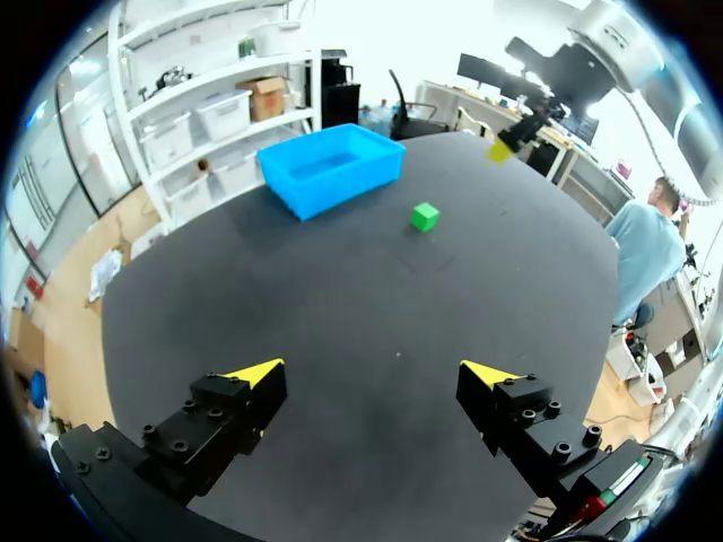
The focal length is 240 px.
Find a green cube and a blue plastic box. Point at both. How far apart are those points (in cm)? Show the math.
Green cube: at (426, 216), depth ~ 34.3 cm
Blue plastic box: at (340, 192), depth ~ 36.9 cm
Offset in the image plane ~ 14.0 cm
Depth offset = 36.9 - 34.3 = 2.6 cm
Distance = sqrt(offset in the image plane**2 + depth offset**2) = sqrt(14.0**2 + 2.6**2) = 14.2 cm
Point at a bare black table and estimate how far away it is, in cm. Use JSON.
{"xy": [340, 306], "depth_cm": 27.8}
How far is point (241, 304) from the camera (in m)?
0.266
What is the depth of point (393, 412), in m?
0.212
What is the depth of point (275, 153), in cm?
38.2
